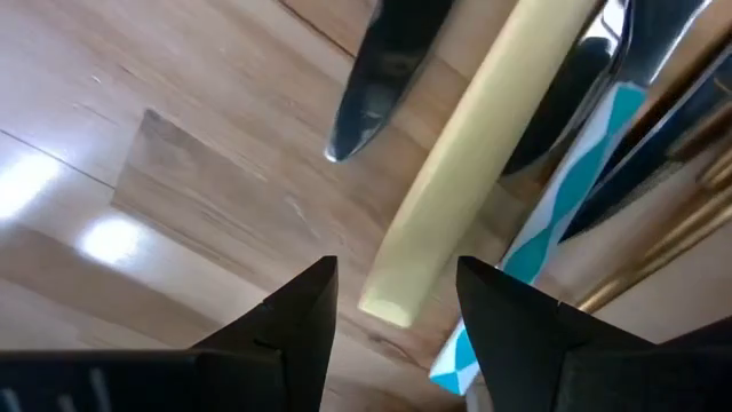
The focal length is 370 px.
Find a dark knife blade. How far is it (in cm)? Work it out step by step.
Location: (378, 79)
Opposite edges: (354, 61), (408, 87)
Span in the image = √((408 - 354)² + (87 - 61)²) = 60 px
Physical span ≈ 1.4 cm
Depth = focal length × physical span / span in the image = 370 × 1.4 / 60 = 8.6 cm
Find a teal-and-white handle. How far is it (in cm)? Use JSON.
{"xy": [549, 229], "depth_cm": 10.7}
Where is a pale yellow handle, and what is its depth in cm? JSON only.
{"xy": [469, 160], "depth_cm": 9.3}
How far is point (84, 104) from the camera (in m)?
0.103
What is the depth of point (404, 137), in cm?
9.8
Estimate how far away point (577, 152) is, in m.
0.093
